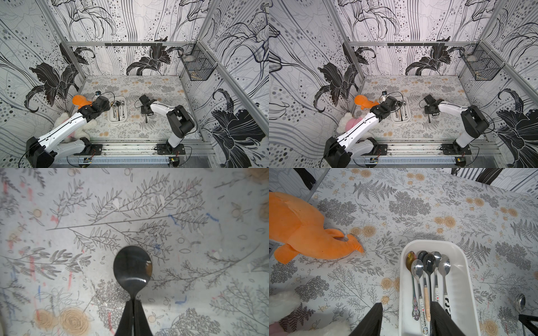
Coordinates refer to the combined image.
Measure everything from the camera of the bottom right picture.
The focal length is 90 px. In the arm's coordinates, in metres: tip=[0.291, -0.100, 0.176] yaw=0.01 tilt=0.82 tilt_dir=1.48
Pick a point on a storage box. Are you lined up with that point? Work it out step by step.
Storage box: pixel (458, 284)
Where the gripper would land, going straight down: (399, 297)
Offset right in the image ~ 0.160 m
Offset up in the image ~ 0.027 m
Image right, in the arm's axes = (cos(yaw), sin(yaw)) = (cos(0.01), sin(0.01)) = (1.000, 0.010)
Image up, in the arm's axes = (-sin(yaw), cos(yaw)) = (-0.010, 1.000)
Move = offset right * image right + offset up * image up = 0.160 * (1.000, 0.010) + 0.027 * (-0.010, 1.000) = (0.160, 0.029) m
New position = tip + move = (0.291, -0.100) + (0.160, 0.029) = (0.451, -0.071) m
Distance to move = sqrt(0.160**2 + 0.029**2) = 0.163 m
Lined up (within 0.02 m)? 0.163 >= 0.02, so no
